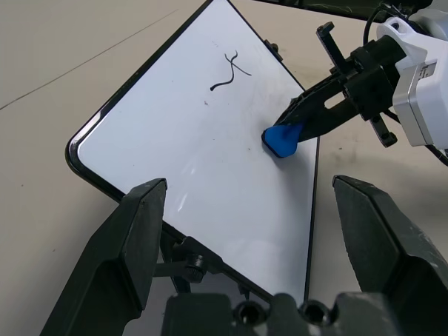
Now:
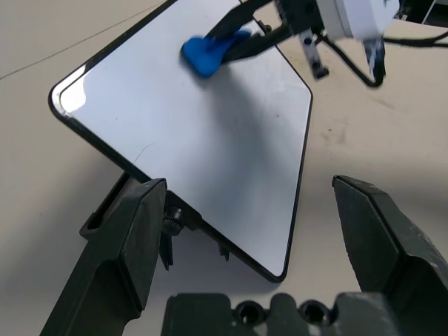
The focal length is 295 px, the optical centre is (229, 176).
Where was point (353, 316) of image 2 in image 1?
on the gripper
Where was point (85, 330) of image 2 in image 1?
on the gripper
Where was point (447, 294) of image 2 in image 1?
on the gripper
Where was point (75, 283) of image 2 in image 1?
on the gripper
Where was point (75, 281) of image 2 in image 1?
on the gripper
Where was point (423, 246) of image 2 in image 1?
on the gripper
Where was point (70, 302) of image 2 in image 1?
on the gripper
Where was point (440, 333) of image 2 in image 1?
on the gripper
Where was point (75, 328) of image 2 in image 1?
on the gripper
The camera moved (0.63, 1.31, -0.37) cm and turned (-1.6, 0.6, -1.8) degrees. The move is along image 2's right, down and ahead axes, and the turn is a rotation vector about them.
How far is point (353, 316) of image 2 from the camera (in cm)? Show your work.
In image 1: it moves with the camera, so can't triangulate
Depth ≈ 5.5 cm
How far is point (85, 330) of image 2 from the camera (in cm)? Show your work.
In image 1: it moves with the camera, so can't triangulate
Depth ≈ 6.4 cm
